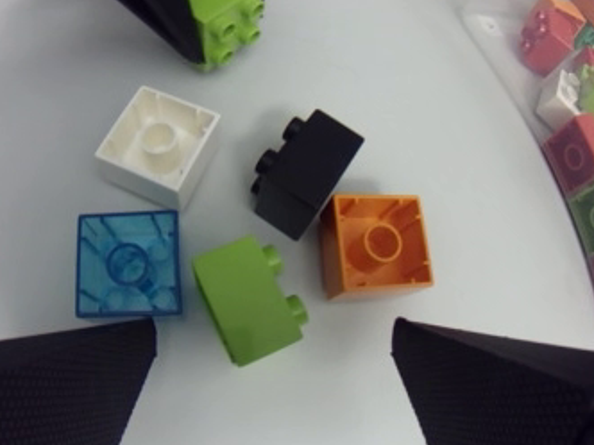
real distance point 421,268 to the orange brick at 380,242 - 1.7 centimeters
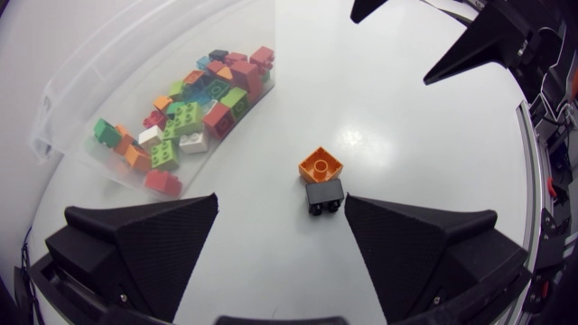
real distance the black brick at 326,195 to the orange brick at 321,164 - 3.9 centimeters
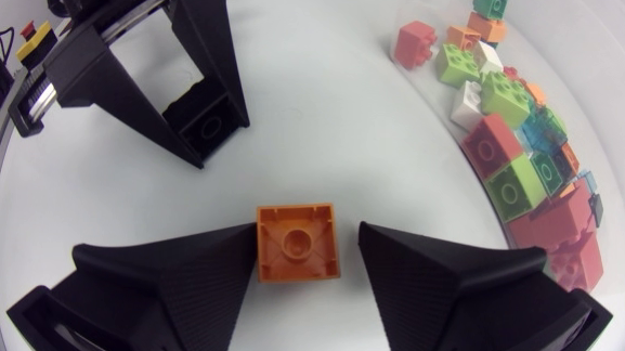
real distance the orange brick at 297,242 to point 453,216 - 9.2 centimeters
